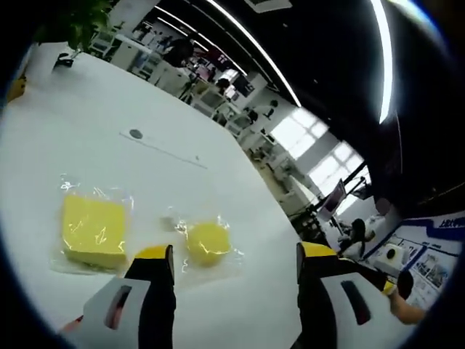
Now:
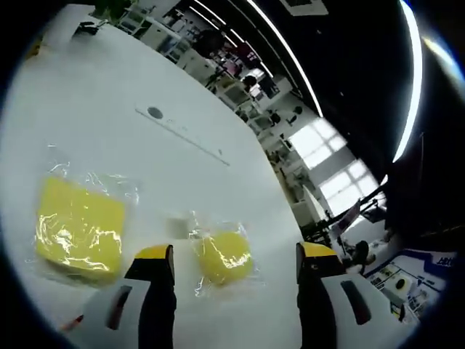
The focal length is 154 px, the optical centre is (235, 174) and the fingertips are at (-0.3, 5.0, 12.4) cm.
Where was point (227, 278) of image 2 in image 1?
[211, 260]
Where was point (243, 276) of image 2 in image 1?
[226, 259]
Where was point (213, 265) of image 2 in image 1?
[197, 249]
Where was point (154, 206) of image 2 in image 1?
[146, 208]
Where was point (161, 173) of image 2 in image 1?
[148, 182]
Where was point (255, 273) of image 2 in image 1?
[238, 256]
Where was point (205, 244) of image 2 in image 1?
[189, 234]
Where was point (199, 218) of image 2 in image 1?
[183, 215]
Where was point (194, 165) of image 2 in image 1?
[175, 173]
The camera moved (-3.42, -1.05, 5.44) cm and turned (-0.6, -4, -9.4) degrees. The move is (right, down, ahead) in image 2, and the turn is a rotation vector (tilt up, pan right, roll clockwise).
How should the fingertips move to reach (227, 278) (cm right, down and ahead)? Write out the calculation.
In image 1: (211, 260)
Lens distortion: too large to triangulate
Depth ≈ 17.1 cm
Right of the camera ≈ -1.0 cm
Down from the camera ≈ 13.7 cm
Offset = (right, down, depth) - fingertips = (-1.0, 13.7, 17.1) - (-0.3, 5.0, 12.4) = (-0.7, 8.7, 4.7) cm
Between the fingers? no
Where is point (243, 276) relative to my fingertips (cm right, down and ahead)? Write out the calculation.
In image 1: (226, 259)
Lens distortion: too large to triangulate
Depth ≈ 17.9 cm
Right of the camera ≈ 1.0 cm
Down from the camera ≈ 14.1 cm
Offset = (right, down, depth) - fingertips = (1.0, 14.1, 17.9) - (-0.3, 5.0, 12.4) = (1.3, 9.1, 5.5) cm
Between the fingers? no
